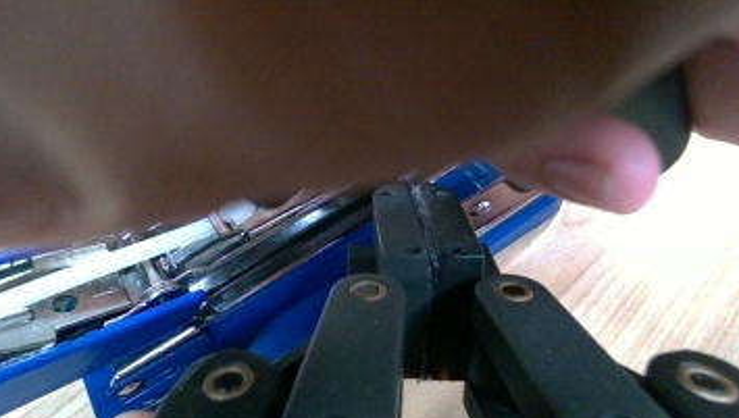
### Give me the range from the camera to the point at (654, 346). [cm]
11.4

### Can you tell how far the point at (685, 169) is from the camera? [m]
0.147

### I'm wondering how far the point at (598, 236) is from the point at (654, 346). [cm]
3.3

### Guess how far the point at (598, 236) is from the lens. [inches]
5.2

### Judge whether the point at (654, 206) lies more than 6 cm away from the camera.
Yes.

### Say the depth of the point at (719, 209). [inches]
5.4

